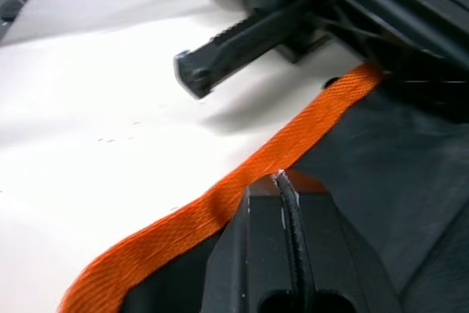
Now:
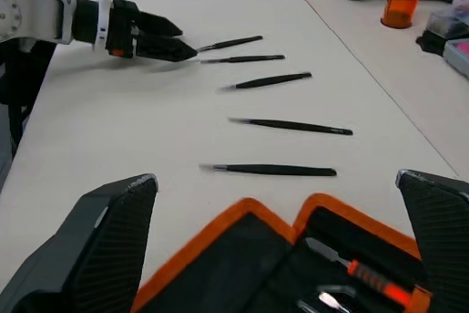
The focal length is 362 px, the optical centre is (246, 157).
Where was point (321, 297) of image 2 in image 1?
out of view
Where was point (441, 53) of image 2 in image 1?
out of view
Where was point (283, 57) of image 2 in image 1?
out of view
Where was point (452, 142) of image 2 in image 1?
out of view
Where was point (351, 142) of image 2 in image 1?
out of view
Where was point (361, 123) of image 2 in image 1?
out of view
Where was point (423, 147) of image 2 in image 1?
out of view
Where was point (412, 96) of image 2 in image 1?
out of view
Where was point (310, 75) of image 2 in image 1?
out of view
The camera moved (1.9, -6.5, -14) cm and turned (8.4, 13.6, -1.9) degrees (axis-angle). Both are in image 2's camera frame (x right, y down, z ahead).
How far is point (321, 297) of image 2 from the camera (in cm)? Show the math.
In image 1: out of view, so can't triangulate
Estimated depth ~ 23.1 cm
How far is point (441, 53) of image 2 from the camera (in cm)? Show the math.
In image 1: out of view, so can't triangulate
Estimated depth ~ 49.6 cm
